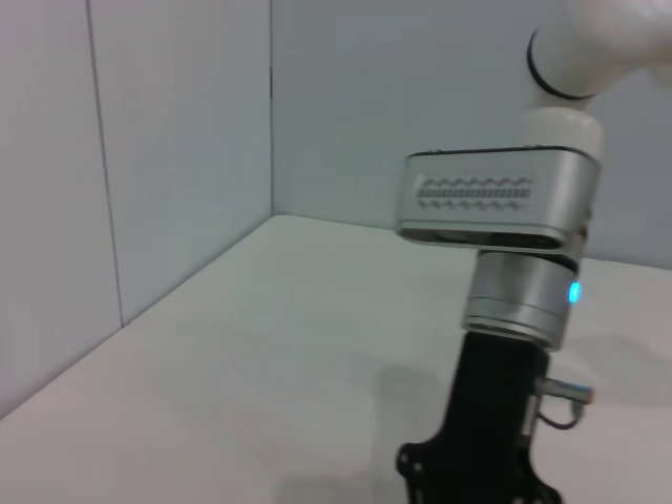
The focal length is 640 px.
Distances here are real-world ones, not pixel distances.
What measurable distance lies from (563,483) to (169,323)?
410mm

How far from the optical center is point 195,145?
75.6 centimetres

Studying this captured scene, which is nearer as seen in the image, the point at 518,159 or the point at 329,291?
the point at 518,159

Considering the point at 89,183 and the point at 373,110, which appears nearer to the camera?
the point at 89,183

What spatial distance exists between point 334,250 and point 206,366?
32.3 cm

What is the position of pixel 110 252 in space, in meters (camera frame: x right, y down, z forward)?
(-0.216, -0.002, 0.635)

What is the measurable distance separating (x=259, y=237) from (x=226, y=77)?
23.4 centimetres

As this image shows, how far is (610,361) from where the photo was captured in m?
0.66

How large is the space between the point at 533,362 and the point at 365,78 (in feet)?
2.05

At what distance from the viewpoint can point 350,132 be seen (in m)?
0.93

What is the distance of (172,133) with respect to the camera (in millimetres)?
705

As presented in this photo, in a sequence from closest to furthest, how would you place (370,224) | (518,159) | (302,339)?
(518,159)
(302,339)
(370,224)

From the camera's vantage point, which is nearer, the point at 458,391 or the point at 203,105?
the point at 458,391

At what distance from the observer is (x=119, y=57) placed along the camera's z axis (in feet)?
1.96

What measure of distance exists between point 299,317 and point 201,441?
0.22 meters

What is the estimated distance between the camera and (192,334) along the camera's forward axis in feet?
2.19

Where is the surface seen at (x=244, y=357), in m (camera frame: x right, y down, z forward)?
(-0.083, 0.101, 0.629)

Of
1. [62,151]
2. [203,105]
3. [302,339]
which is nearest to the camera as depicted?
[62,151]

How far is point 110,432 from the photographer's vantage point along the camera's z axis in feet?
1.71

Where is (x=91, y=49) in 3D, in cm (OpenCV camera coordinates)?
(-20.6, -17.8, 56.1)

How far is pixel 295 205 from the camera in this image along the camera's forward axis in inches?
39.29

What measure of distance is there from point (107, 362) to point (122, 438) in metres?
0.12

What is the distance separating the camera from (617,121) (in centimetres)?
82.2
